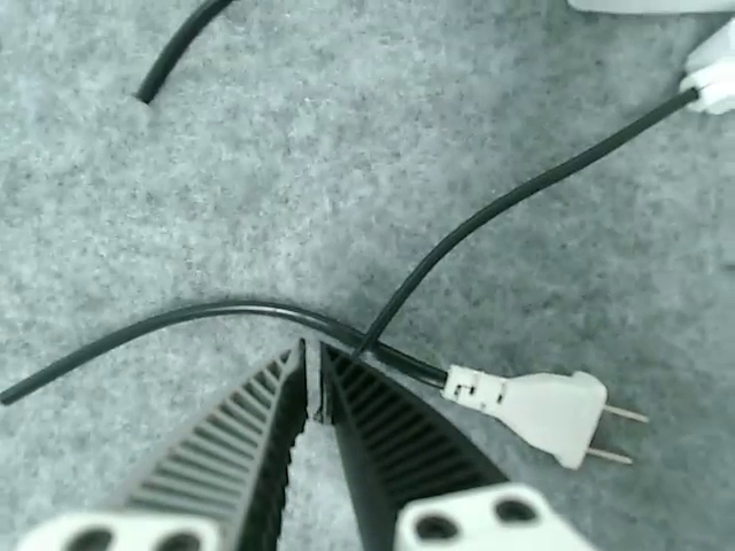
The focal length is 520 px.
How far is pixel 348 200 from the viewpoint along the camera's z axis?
0.130m

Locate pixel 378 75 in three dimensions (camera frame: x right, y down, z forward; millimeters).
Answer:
(6, -48, 129)

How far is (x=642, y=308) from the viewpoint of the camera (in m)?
0.129

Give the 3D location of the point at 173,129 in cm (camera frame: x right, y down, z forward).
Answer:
(-4.6, -3.6, 13.2)

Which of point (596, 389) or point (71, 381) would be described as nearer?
point (596, 389)

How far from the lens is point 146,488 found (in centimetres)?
8.2

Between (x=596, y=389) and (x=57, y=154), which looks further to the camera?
(x=57, y=154)

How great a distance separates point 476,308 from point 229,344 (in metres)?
0.063

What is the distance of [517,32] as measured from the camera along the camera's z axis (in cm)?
12.6

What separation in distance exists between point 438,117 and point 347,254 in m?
0.040

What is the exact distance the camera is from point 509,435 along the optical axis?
13.0 centimetres

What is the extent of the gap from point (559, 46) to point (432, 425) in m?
0.094

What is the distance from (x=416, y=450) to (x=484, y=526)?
2.1 centimetres

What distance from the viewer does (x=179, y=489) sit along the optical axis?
0.266ft

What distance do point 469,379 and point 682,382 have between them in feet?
0.189

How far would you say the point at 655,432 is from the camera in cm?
13.0

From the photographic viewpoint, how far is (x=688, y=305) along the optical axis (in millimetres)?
128

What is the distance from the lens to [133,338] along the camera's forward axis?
13.2 centimetres

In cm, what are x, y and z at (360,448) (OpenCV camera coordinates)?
(0.1, 3.1, 9.1)

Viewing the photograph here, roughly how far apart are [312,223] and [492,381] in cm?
5.7
